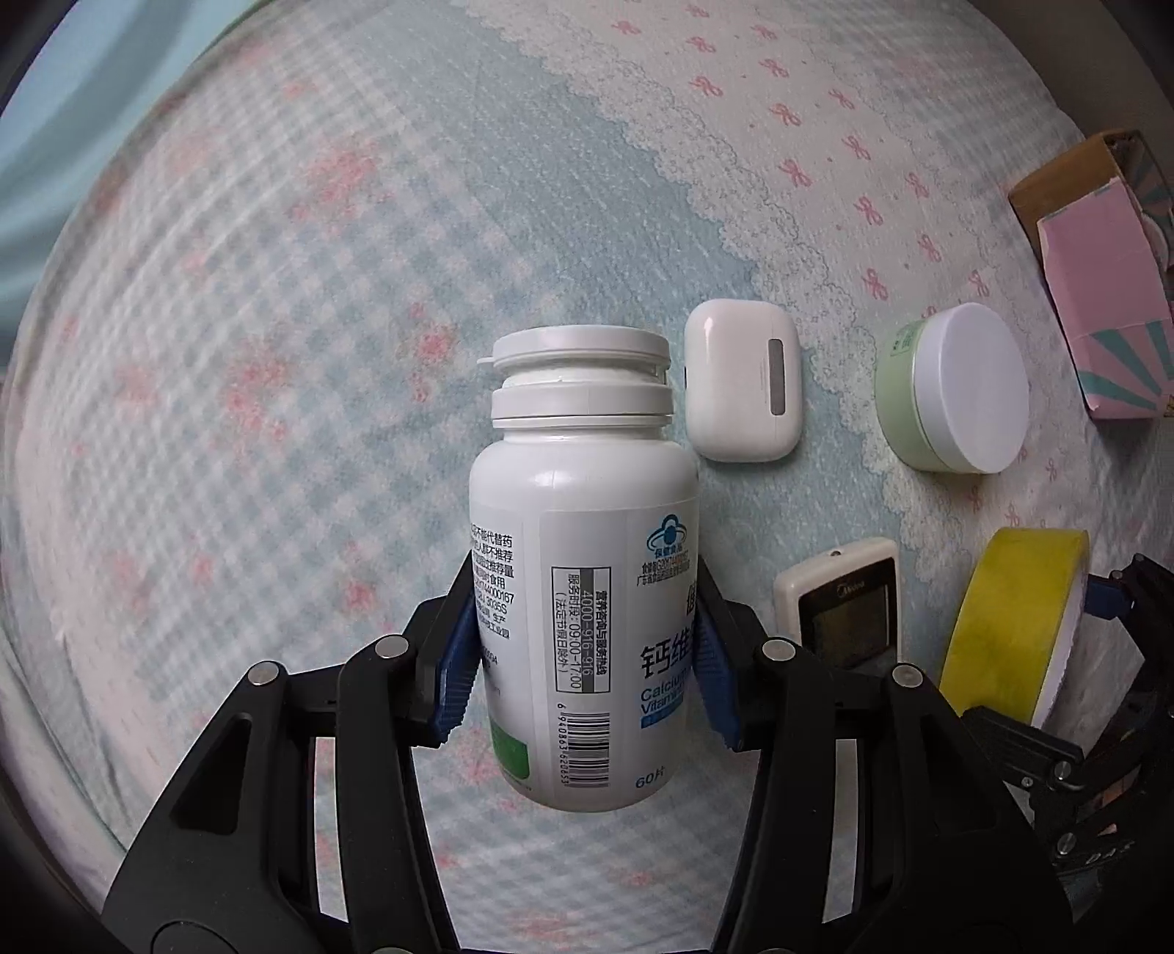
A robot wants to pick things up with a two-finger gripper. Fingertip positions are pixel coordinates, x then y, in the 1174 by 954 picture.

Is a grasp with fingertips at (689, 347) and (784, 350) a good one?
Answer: No

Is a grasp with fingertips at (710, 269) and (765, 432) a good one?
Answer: No

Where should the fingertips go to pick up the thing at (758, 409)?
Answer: [[653, 378], [818, 384]]

